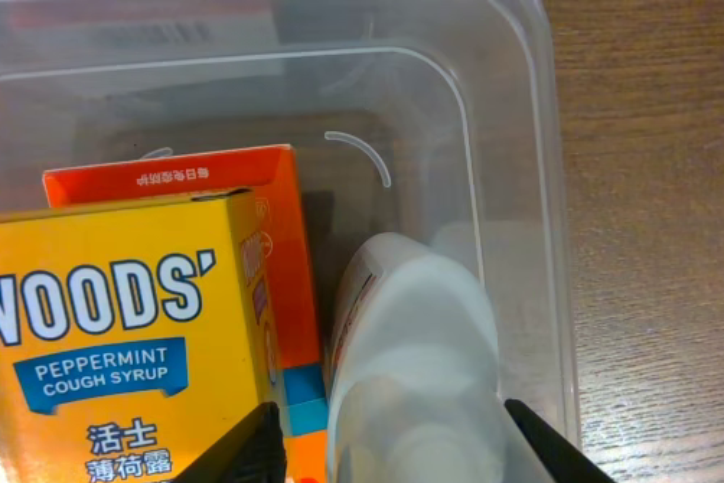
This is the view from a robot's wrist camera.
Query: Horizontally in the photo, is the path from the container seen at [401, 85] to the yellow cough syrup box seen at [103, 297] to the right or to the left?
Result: Left
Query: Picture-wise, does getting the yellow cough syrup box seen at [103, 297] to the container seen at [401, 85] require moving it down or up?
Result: Up
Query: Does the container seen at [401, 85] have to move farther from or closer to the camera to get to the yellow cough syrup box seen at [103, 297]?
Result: Closer
